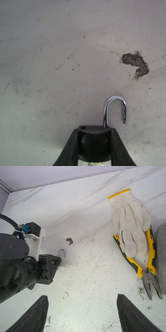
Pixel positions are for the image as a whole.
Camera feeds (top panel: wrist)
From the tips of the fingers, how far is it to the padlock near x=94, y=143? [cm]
1 centimeter
